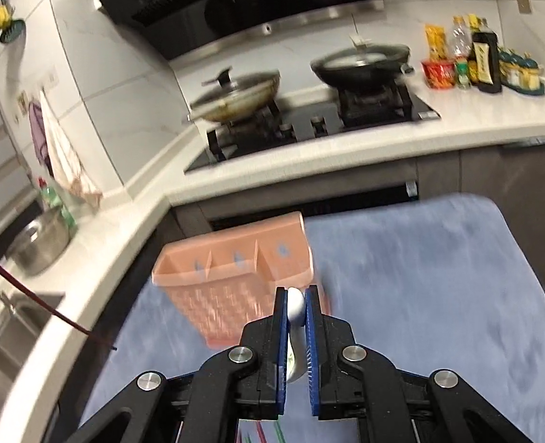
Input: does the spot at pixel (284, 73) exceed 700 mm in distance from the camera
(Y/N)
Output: Y
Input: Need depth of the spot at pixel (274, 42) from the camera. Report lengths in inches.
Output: 40.3 in
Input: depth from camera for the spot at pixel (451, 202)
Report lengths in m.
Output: 0.467 m
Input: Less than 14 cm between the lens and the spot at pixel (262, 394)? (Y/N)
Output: Y
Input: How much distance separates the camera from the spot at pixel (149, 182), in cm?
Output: 92.8 cm
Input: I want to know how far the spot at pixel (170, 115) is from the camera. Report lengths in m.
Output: 1.110 m
